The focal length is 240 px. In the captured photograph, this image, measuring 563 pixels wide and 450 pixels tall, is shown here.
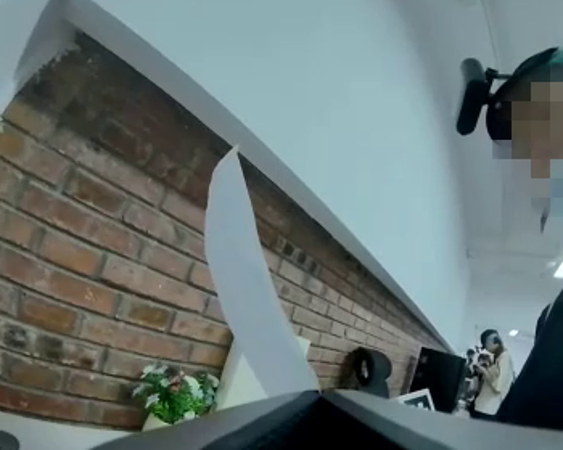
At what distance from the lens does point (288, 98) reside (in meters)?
0.52

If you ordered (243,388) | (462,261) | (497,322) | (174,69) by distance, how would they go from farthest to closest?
1. (497,322)
2. (462,261)
3. (243,388)
4. (174,69)

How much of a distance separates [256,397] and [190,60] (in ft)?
2.42

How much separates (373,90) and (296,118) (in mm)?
444

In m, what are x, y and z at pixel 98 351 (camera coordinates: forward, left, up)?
(0.377, 0.360, -0.225)

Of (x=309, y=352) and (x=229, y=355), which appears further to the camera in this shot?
(x=309, y=352)

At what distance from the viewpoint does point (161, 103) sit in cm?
48.4

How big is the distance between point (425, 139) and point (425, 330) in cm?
170.7

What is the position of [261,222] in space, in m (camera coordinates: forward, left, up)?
(0.661, 0.054, 0.007)

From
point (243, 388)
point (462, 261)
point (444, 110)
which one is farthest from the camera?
point (462, 261)

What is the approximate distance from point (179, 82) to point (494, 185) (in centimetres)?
269.7

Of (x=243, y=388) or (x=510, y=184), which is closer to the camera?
(x=243, y=388)

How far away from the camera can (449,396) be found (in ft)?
4.11

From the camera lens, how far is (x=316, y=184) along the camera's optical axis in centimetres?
59.1

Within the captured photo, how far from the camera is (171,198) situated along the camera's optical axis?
504 millimetres

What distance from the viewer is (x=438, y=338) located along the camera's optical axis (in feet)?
6.66

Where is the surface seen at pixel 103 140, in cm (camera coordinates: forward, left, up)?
(41.3, 33.3, 16.7)

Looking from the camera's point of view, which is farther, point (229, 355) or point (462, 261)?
point (462, 261)

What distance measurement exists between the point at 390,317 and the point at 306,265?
2.744 feet

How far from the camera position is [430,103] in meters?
1.27

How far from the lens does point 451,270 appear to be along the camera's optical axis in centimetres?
191.7

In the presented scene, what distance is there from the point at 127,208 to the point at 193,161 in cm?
17.2

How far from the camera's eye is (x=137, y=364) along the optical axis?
421mm
